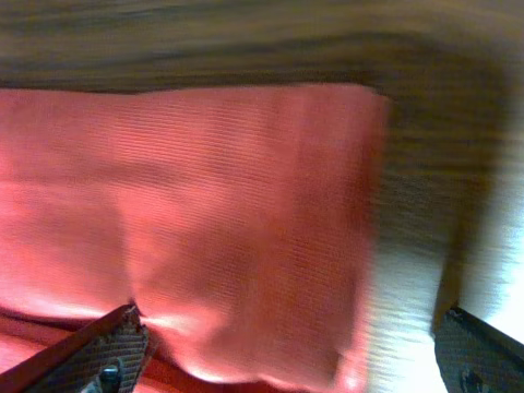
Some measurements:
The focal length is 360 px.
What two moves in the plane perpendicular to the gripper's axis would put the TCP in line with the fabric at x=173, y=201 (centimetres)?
It's 3.0 cm to the left and 3.1 cm up in the gripper's frame.
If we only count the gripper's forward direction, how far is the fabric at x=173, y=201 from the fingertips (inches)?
The fabric at x=173, y=201 is 0.5 in ahead.
